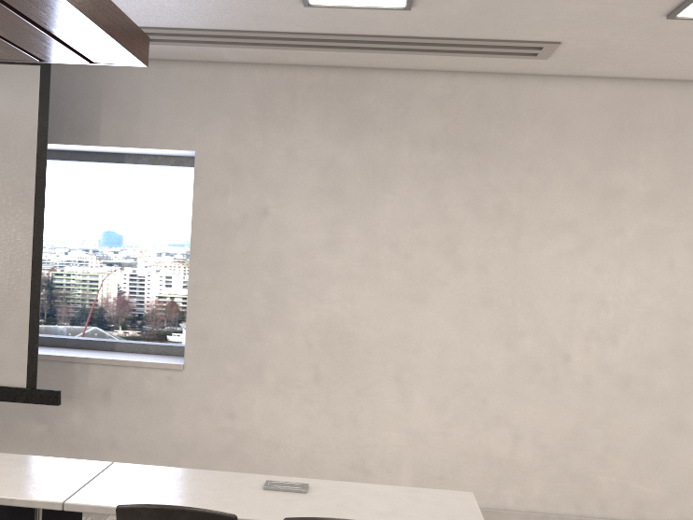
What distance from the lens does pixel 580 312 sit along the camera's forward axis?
5377 millimetres

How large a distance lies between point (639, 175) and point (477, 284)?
1212 millimetres

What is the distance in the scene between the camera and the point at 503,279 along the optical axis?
212 inches

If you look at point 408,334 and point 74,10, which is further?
point 408,334

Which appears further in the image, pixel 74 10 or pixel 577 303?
pixel 577 303

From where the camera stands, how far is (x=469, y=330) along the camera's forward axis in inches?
213

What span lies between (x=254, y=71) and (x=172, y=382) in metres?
2.13

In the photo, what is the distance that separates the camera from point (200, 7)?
4224 millimetres

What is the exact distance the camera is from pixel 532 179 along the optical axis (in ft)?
17.7

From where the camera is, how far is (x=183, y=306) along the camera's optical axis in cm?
589

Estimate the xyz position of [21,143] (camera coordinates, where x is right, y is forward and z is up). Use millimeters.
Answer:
(-1929, 4850, 695)

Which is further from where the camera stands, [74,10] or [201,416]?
[201,416]

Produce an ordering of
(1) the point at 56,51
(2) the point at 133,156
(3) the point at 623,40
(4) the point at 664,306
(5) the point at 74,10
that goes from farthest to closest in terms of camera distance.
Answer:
(2) the point at 133,156
(4) the point at 664,306
(3) the point at 623,40
(1) the point at 56,51
(5) the point at 74,10

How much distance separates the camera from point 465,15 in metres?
4.15

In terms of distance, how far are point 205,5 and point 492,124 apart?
2.09m

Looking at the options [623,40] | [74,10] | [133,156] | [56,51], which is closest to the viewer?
[74,10]

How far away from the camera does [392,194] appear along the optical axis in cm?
541

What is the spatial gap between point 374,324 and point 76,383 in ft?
6.73

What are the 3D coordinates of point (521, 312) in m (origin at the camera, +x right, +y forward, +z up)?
(1.12, 5.39, -0.34)

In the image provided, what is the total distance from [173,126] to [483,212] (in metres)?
2.11

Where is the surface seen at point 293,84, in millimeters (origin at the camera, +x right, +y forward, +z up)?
(-346, 5429, 1143)

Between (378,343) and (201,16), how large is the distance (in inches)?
91.4

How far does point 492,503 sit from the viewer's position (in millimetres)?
5407
